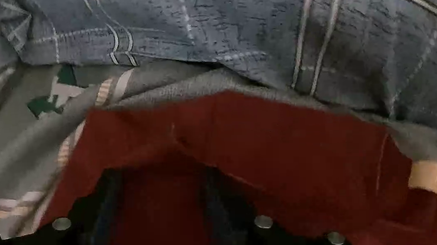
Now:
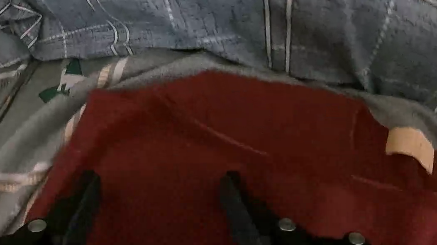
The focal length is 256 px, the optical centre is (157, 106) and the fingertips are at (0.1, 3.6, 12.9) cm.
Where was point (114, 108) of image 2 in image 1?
[117, 129]
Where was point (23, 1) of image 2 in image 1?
out of view
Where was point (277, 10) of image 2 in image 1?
[315, 28]
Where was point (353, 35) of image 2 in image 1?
[392, 63]
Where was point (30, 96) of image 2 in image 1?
[18, 106]
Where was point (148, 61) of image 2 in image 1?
[156, 76]
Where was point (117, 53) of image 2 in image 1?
[117, 62]
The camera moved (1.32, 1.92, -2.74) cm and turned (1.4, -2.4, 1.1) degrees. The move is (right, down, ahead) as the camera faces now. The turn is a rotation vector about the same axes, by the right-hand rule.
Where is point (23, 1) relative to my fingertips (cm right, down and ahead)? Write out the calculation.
Match in image 1: out of view, so can't triangulate
Depth by eye ≈ 24.4 cm
Right of the camera ≈ -15.2 cm
Down from the camera ≈ -12.0 cm
From the fingertips = (right, down, depth) − fingertips = (-15.2, -12.0, 24.4) − (0.1, 3.6, 12.9) = (-15.3, -15.6, 11.5) cm
Would the fingertips close on that exact spot? no
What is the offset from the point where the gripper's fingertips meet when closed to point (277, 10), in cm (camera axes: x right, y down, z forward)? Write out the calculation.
Match in image 1: (315, 28)
Lens distortion: too large to triangulate
Depth by eye ≈ 13.5 cm
Right of the camera ≈ 7.3 cm
Down from the camera ≈ -5.9 cm
From the fingertips = (right, down, depth) − fingertips = (7.3, -5.9, 13.5) − (0.1, 3.6, 12.9) = (7.2, -9.5, 0.6) cm
Would the fingertips close on that exact spot? no
